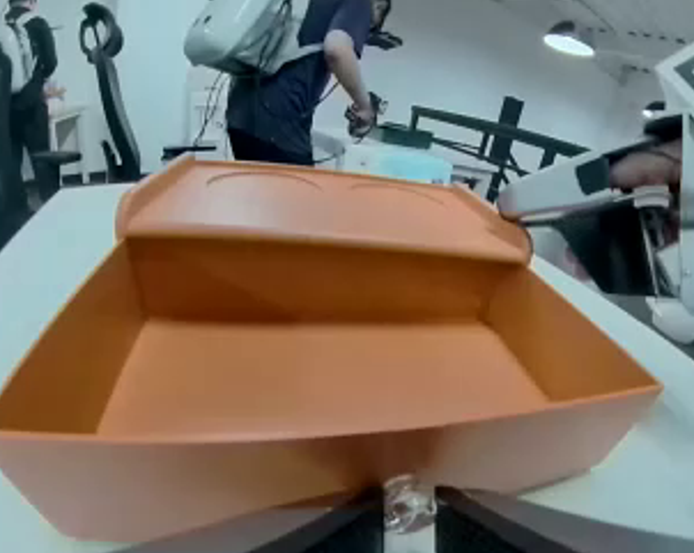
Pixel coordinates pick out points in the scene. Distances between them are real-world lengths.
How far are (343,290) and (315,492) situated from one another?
0.143 meters

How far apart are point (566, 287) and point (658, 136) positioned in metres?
0.285

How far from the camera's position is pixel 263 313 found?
0.788 feet

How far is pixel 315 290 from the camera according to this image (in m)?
0.236

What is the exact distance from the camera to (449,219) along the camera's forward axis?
0.891 feet

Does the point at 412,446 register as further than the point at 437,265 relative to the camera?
No

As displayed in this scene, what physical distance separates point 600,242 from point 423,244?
0.120 metres

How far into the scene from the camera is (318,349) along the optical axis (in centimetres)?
22.4

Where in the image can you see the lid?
[325,205]

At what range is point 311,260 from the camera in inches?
8.82

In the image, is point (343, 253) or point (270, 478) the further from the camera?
point (343, 253)

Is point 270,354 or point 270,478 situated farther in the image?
point 270,354

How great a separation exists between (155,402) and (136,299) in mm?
77

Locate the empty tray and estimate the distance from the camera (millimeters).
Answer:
[315,368], 210 millimeters

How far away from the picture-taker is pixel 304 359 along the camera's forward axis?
215mm

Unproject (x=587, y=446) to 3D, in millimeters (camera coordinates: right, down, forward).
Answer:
(115, 82, 130)

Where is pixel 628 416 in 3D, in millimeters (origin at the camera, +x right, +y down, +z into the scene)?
(136, 67, 126)

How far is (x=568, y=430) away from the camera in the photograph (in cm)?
12.0

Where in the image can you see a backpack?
(281, 53)

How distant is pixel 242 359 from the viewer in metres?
0.210
